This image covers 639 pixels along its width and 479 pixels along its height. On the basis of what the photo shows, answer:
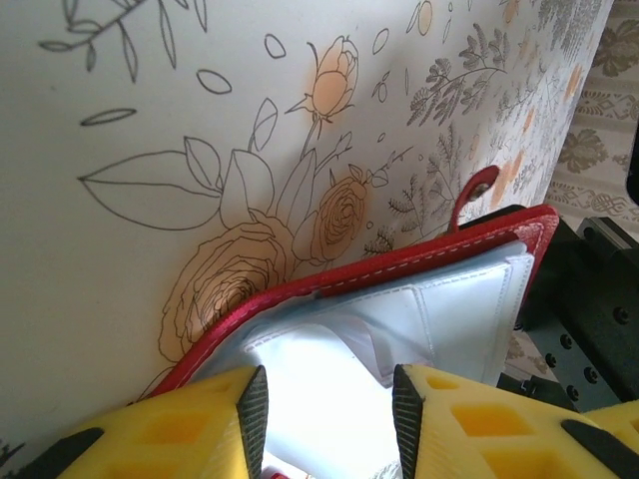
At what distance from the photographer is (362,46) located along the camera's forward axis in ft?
0.315

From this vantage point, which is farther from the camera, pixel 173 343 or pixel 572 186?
pixel 572 186

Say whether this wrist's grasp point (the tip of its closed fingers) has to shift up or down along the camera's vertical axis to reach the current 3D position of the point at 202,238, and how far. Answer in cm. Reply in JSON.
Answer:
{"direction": "up", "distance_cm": 3.5}

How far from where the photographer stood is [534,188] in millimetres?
463

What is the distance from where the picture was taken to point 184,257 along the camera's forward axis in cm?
7.4

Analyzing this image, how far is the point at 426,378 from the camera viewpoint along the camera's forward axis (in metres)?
0.080

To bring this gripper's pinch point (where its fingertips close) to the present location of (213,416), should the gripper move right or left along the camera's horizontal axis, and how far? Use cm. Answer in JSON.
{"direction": "left", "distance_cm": 2.1}

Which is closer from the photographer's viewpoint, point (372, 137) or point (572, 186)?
point (372, 137)

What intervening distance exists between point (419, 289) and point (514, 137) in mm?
218

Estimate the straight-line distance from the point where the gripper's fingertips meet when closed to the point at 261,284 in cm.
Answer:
2.9

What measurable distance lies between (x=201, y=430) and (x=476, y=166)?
20.1cm

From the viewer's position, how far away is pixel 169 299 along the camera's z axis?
7.4cm

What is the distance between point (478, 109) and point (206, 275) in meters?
0.162

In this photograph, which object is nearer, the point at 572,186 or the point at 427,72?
the point at 427,72

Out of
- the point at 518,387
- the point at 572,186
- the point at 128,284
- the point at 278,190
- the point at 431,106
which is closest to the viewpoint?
the point at 128,284

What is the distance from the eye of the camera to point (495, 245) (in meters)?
0.114

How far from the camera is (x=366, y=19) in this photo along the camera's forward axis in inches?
3.69

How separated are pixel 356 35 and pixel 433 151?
0.077m

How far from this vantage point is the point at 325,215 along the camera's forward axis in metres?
0.109

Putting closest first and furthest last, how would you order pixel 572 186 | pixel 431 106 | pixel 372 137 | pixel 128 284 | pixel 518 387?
1. pixel 128 284
2. pixel 372 137
3. pixel 431 106
4. pixel 518 387
5. pixel 572 186

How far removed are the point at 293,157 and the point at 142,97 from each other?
0.124ft

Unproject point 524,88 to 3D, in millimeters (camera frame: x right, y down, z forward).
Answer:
(130, -98, 249)

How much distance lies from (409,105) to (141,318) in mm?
102

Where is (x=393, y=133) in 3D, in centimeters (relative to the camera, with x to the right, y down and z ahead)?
(2.3, -3.4, 12.5)

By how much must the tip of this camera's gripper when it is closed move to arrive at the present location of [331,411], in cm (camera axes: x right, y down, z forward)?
(0.1, 1.7, 2.3)

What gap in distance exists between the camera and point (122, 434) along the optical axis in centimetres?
6.1

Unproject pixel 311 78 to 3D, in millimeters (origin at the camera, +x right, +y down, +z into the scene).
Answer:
(-3, -35, 85)
